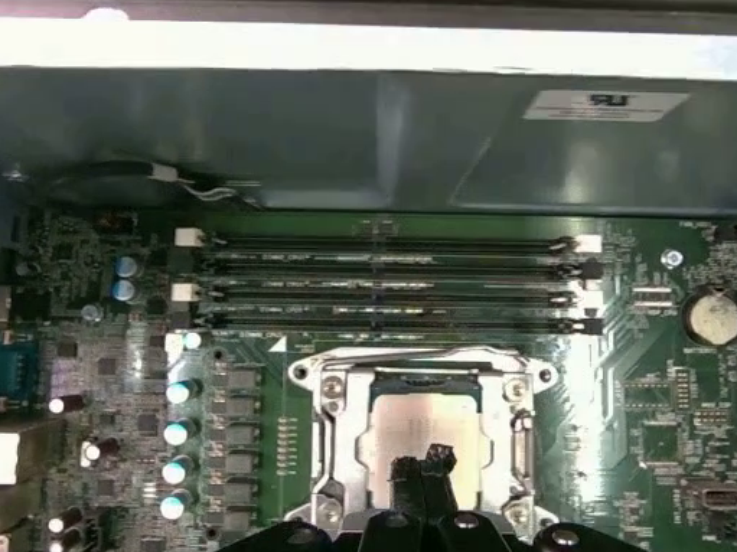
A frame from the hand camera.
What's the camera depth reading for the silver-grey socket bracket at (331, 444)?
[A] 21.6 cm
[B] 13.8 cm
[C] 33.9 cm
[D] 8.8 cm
[A]
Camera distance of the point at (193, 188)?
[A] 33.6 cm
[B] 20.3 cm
[B]
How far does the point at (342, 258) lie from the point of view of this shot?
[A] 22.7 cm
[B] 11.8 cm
[A]
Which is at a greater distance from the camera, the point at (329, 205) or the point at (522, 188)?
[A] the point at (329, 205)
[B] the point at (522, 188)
[A]
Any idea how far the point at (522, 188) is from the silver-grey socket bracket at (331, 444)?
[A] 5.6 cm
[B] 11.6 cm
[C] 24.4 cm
[B]
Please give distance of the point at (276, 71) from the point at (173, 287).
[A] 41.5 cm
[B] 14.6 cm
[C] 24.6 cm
[B]
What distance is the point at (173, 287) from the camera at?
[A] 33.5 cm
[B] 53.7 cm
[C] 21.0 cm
[C]
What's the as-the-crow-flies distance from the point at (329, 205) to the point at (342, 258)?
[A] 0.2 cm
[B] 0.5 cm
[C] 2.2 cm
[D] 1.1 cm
[C]
